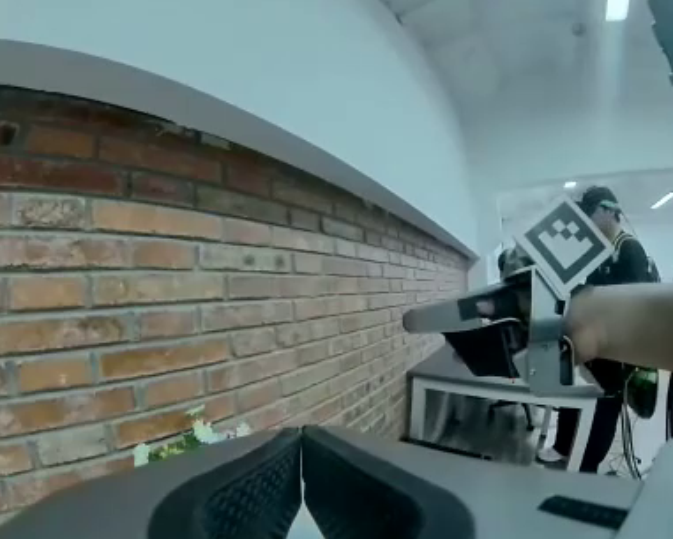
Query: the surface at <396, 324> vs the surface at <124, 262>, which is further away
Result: the surface at <396, 324>
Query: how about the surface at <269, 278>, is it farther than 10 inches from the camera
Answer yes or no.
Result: yes
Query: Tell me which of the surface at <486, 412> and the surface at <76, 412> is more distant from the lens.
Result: the surface at <486, 412>
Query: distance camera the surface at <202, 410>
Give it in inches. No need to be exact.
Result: 16 inches
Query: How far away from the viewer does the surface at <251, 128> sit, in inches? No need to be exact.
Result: 18 inches
